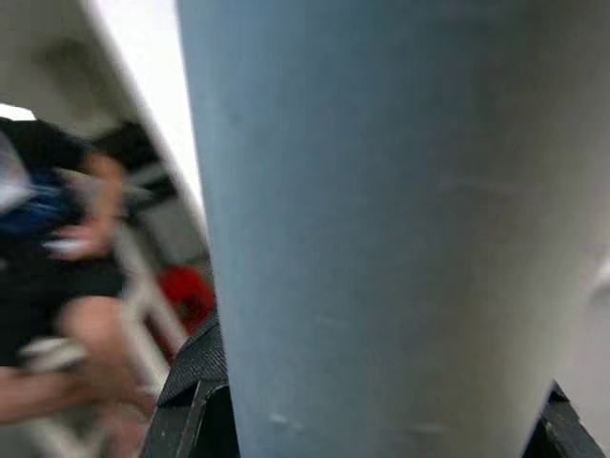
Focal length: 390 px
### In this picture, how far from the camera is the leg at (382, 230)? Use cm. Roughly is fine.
Depth: 5 cm.

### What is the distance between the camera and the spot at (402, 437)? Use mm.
I'd estimate 64 mm.

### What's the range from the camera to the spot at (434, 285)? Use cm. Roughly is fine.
Looks like 5 cm.

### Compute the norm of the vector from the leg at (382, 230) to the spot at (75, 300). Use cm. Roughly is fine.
~110 cm

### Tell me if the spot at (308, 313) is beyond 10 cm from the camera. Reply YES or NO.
NO.

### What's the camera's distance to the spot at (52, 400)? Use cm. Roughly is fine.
It's 90 cm away.

